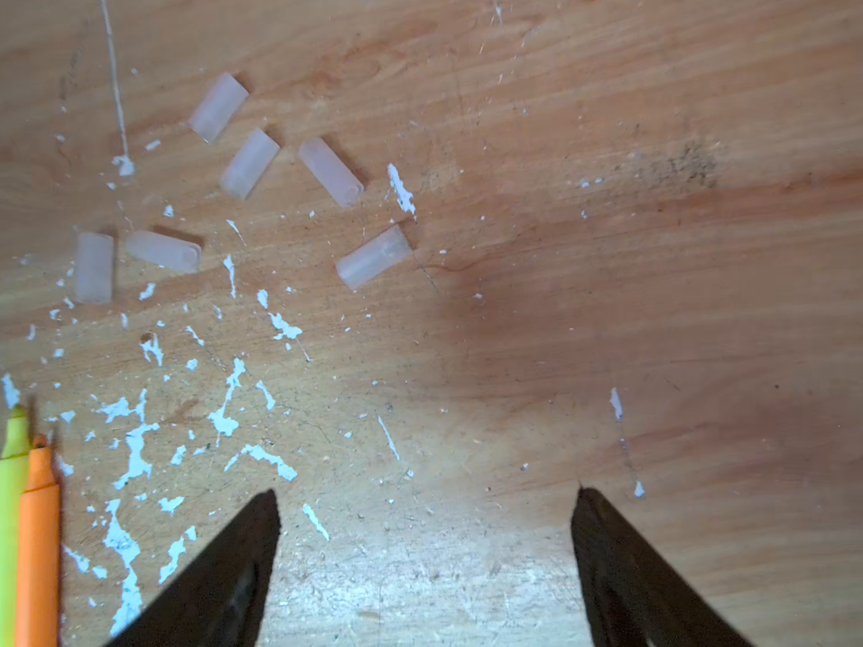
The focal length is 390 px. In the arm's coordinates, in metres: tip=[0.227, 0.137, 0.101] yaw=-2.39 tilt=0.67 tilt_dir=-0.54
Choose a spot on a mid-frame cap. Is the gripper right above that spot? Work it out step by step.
Mid-frame cap: at (371, 256)
Where the gripper would land: (464, 437)
Offset right in the picture ≈ -0.043 m
Offset up in the picture ≈ 0.080 m
Picture right, in the arm's axes = (cos(yaw), sin(yaw)) = (cos(-2.39), sin(-2.39)) = (-0.731, -0.683)
Picture up, in the arm's axes = (-sin(yaw), cos(yaw)) = (0.683, -0.731)
Move = offset right × picture right + offset up × picture up = -0.043 × (-0.731, -0.683) + 0.080 × (0.683, -0.731) = (0.086, -0.029) m
Target = tip + move = (0.227, 0.137) + (0.086, -0.029) = (0.313, 0.108) m
Distance to move = √(0.086² + (-0.029)²) = 0.091 m
Lined up (within 0.02 m)? 0.091 ≥ 0.02, so no
